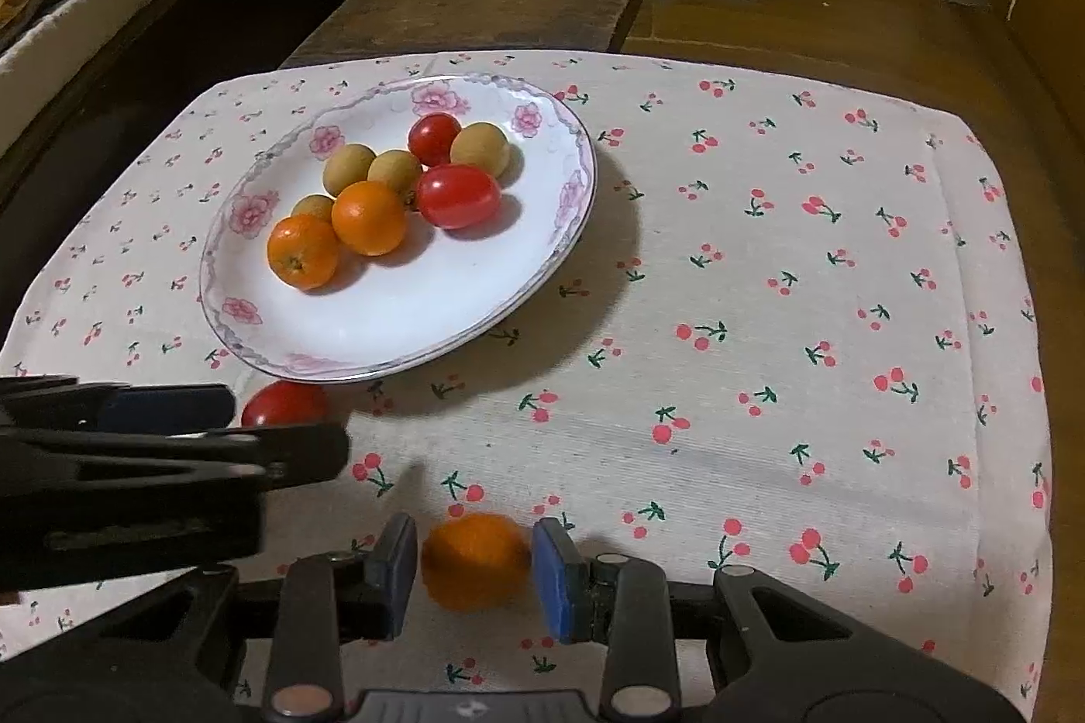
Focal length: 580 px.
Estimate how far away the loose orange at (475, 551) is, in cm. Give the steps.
Actual size ≈ 2.5 cm
Opposite edges: (475, 513), (475, 611)
Size in the image = 611 - 513 = 98 px
Distance = focal length * actual size / size in the image = 580 * 2.5 / 98 = 14.8 cm
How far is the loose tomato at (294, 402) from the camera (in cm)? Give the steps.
Actual size ≈ 3.3 cm
Opposite edges: (244, 405), (329, 400)
Size in the image = sqrt((329 - 244)^2 + (405 - 400)^2) = 85 px
Distance = focal length * actual size / size in the image = 580 * 3.3 / 85 = 22.5 cm
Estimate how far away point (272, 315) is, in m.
0.25
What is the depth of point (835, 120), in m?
0.23
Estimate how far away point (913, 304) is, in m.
0.18
